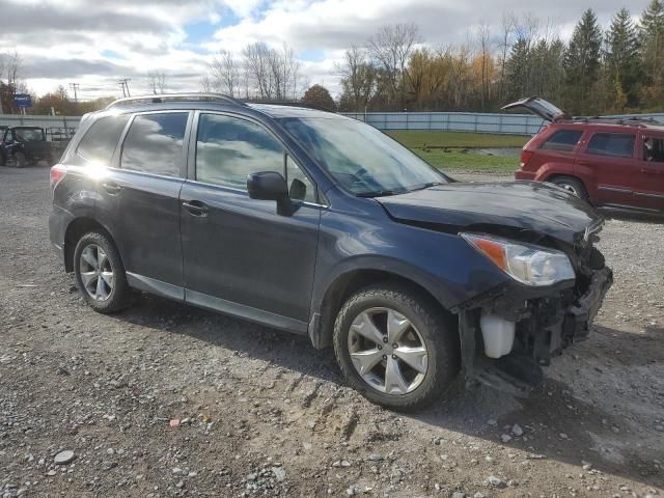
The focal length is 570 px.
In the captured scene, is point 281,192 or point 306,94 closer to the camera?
point 281,192

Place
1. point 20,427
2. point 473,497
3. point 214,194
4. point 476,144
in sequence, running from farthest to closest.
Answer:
point 476,144, point 214,194, point 20,427, point 473,497

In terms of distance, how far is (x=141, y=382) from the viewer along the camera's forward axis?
12.5 ft

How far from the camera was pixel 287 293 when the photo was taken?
3.71 m

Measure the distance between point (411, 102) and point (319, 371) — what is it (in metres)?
79.0

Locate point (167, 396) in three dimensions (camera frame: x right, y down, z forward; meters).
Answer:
(-1.05, 0.94, 3.62)

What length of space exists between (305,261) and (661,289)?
13.5 ft

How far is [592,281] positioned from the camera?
3555 mm

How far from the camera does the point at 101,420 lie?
334 centimetres

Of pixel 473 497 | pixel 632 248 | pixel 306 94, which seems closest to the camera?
pixel 473 497

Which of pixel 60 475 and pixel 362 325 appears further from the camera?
pixel 362 325

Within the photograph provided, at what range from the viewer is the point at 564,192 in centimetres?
415

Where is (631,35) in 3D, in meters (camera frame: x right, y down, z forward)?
(35.70, -25.43, 67.69)

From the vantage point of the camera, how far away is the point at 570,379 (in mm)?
3865

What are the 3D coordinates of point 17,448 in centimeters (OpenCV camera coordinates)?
(-169, 107, 304)

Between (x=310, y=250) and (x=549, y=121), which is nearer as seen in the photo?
(x=310, y=250)

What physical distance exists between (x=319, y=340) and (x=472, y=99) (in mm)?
77320

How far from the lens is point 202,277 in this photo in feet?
13.6

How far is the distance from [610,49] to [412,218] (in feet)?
252

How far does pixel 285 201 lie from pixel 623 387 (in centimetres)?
255

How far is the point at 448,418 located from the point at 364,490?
86cm

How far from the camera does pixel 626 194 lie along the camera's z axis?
10.1 m

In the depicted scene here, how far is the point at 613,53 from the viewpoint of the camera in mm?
67438
